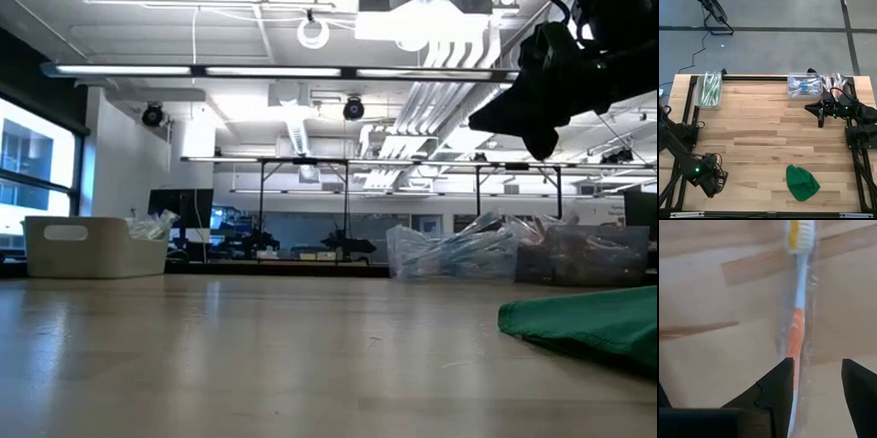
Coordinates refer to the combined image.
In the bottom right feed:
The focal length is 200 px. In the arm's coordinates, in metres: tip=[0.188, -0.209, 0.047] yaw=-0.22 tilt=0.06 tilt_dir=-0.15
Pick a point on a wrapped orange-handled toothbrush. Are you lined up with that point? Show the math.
Wrapped orange-handled toothbrush: at (796, 313)
Going straight down, the gripper lands at: (807, 337)
Error right in the picture: about -0.008 m
Error up in the picture: about 0.019 m
Picture right, in the arm's axes = (cos(yaw), sin(yaw)) = (cos(-0.22), sin(-0.22)) = (0.976, -0.218)
Picture up, in the arm's axes = (-sin(yaw), cos(yaw)) = (0.218, 0.976)
Move = error right * picture right + error up * picture up = -0.008 * (0.976, -0.218) + 0.019 * (0.218, 0.976) = (-0.004, 0.020) m
Target = tip + move = (0.188, -0.209) + (-0.004, 0.020) = (0.184, -0.189) m
Length of the move = sqrt((-0.004)^2 + 0.020^2) = 0.02040 m
Lined up (within 0.02 m)? 0.02040 >= 0.02, so no
